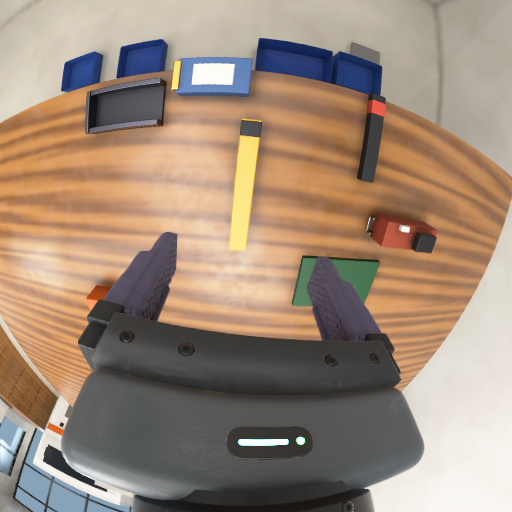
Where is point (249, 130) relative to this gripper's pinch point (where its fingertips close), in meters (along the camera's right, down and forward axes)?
(-0.003, -0.190, 0.147)

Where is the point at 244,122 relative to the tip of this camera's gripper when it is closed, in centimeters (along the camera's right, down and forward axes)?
(-1.0, -20.1, 14.0)

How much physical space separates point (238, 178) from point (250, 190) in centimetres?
2.7

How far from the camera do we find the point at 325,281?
0.421ft

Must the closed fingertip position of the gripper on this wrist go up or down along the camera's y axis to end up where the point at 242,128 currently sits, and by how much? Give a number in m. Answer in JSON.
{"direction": "up", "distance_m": 0.193}

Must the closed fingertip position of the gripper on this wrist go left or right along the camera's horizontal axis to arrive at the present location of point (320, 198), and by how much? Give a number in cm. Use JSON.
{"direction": "right", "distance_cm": 12.0}

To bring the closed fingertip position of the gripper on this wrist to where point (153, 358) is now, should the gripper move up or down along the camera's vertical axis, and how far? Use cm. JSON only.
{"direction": "down", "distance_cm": 2.2}

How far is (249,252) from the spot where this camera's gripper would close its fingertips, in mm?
270

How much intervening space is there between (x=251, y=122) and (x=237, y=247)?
8.20 inches

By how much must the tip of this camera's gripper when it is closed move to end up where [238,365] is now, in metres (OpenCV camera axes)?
(0.002, 0.025, -0.098)

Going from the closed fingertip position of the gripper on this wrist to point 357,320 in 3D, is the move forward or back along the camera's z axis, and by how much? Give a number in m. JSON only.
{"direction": "back", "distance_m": 0.056}

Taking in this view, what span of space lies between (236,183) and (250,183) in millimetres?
22

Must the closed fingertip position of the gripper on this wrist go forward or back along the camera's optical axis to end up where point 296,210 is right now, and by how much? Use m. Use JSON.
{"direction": "forward", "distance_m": 0.235}

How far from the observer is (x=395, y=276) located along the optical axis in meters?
0.47

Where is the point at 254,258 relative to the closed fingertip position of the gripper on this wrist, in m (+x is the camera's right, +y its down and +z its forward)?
(0.004, 0.000, 0.276)

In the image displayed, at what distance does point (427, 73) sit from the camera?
818 mm

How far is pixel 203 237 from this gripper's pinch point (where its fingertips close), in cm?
26.9

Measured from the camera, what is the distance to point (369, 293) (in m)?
0.49

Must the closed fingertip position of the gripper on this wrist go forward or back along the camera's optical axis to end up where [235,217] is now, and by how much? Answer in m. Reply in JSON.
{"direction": "forward", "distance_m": 0.213}

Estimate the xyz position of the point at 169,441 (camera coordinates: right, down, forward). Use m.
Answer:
(-0.018, 0.038, 0.033)
